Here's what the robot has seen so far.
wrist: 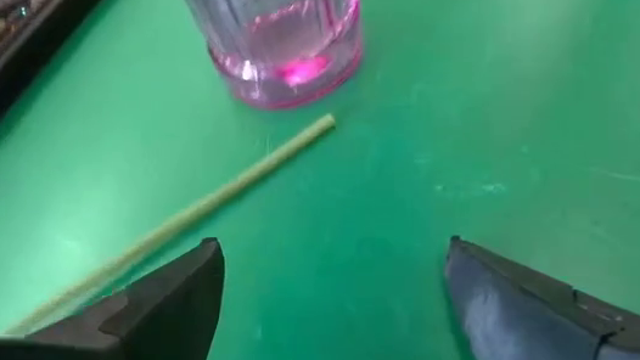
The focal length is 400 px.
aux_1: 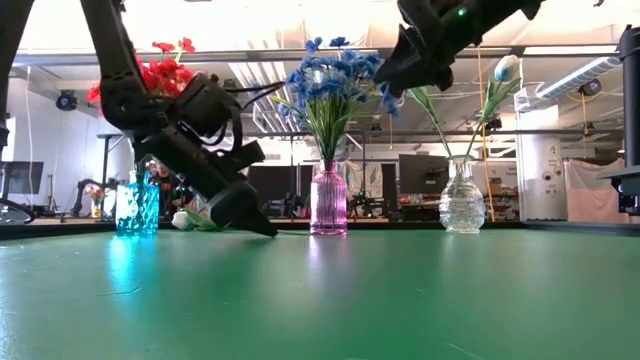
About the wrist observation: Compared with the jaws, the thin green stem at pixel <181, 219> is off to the left.
